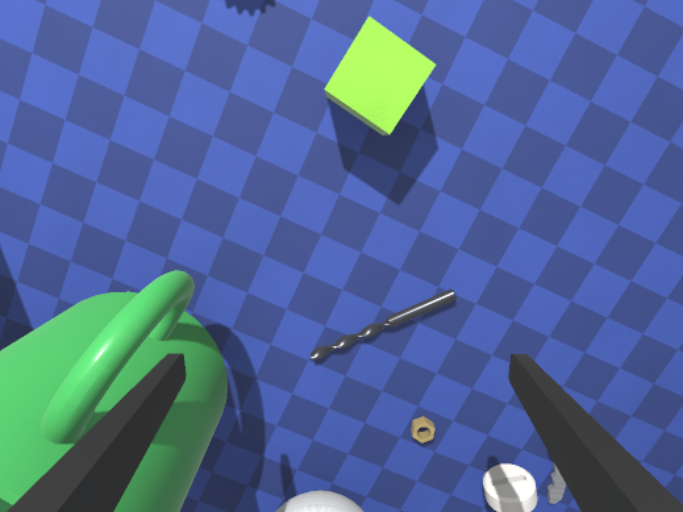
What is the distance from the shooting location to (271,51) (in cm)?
16.7

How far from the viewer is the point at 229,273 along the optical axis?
0.19 meters

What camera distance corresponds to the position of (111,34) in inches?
6.52

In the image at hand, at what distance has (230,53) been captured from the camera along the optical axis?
16.7cm

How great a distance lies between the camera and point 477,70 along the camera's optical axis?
0.554 feet

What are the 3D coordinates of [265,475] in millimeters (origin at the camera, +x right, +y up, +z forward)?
(-37, -108, 217)

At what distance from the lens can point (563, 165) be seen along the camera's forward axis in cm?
17.8

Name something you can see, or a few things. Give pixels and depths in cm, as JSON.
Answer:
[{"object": "nut", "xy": [423, 435], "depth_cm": 20.8}, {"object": "mug", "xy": [20, 445], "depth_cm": 10.4}, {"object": "block", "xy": [378, 76], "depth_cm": 14.5}, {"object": "bolt", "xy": [513, 503], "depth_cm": 19.3}]

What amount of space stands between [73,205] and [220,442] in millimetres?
127

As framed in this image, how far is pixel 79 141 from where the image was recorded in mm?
176

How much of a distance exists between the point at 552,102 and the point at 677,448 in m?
0.18

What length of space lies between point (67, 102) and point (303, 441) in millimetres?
179

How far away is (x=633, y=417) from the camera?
0.683 feet

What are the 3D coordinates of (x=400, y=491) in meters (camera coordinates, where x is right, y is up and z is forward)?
(0.029, -0.116, 0.219)
